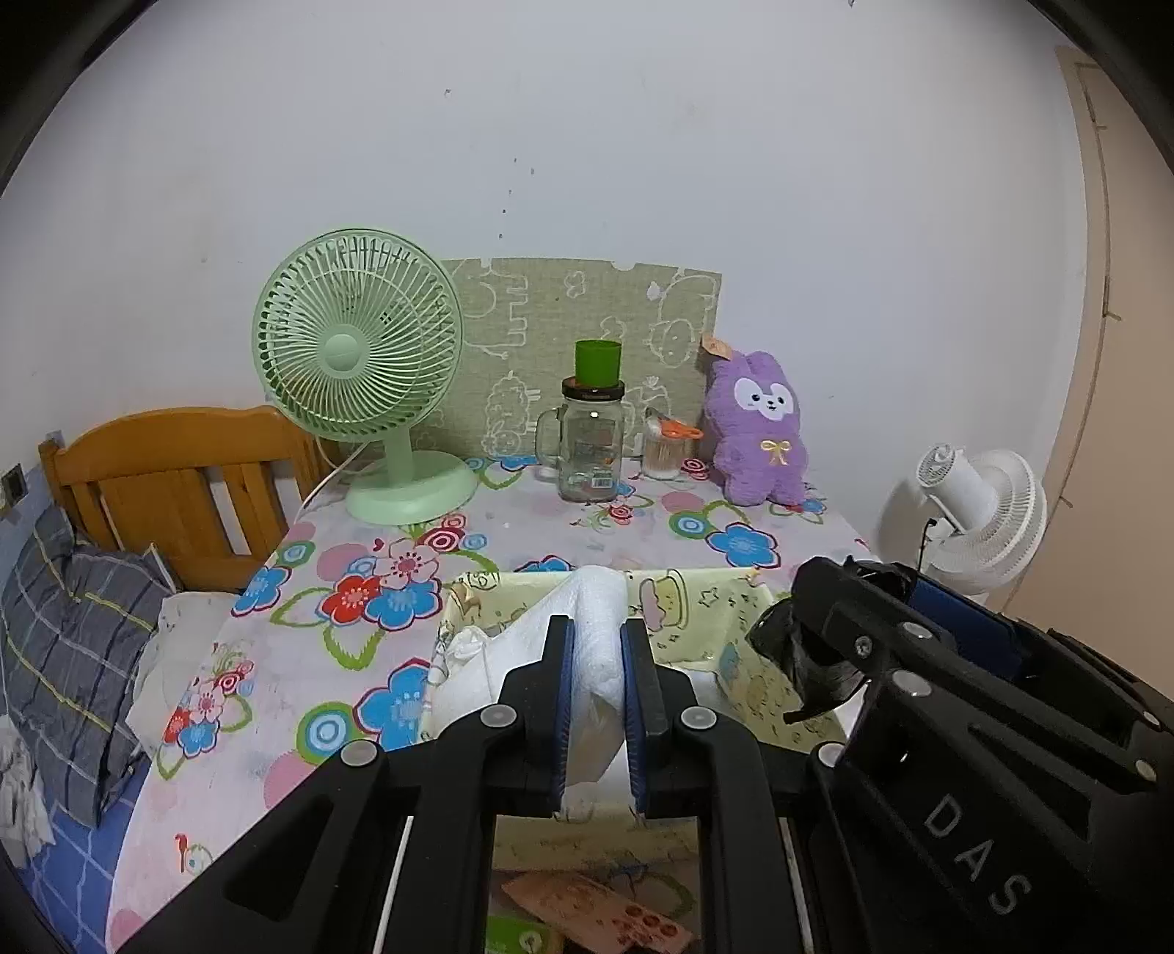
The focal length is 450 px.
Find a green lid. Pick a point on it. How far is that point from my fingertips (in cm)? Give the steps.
Where the fingertips would meet: at (591, 630), depth ≈ 13.1 cm
Green lid: at (596, 359), depth ≈ 46.7 cm
Forward = object depth - fingertip depth = 46.7 - 13.1 = 33.6 cm
Right of the fingertips ≈ 0.6 cm
Down from the fingertips ≈ -20.0 cm
Straight-line distance = √(forward² + right² + down²) = √(33.6² + 0.6² + (-20.0)²) = 39.1 cm
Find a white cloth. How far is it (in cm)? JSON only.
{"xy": [593, 594], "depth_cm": 13.5}
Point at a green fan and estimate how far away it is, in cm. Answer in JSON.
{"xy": [356, 323], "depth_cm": 32.7}
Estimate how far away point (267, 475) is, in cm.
59.2
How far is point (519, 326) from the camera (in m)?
0.562
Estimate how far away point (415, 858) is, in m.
0.044
